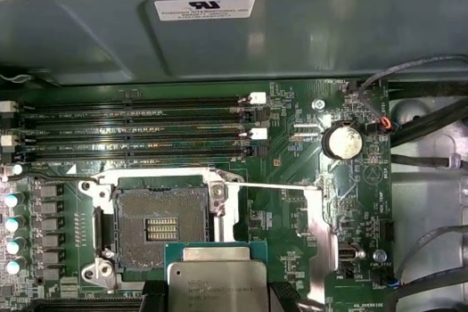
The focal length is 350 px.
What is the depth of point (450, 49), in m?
0.165
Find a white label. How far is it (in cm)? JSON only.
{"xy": [210, 8], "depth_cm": 11.0}
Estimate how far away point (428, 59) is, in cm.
17.6
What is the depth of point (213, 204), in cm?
21.5
